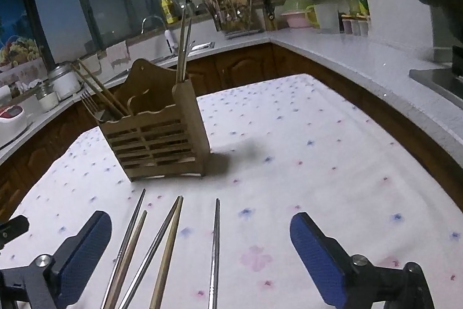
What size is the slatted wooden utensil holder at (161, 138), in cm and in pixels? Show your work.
True span: about 18.8 cm
Opposite edges: (133, 63), (165, 175)
Span in pixels = sqrt((165 - 133)^2 + (175 - 63)^2) = 116 px
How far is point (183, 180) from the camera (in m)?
0.344
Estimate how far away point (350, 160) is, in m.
0.257
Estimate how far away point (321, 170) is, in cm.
26.5
